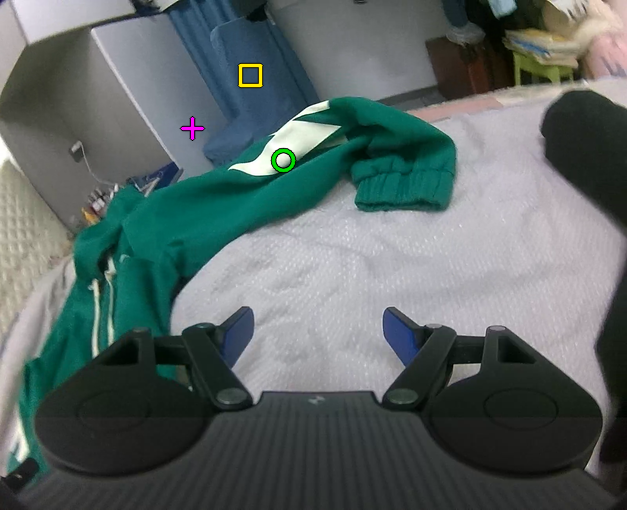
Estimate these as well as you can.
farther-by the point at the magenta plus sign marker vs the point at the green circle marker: 1.055 m
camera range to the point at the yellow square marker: 1.101 m
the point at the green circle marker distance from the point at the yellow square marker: 1.035 m
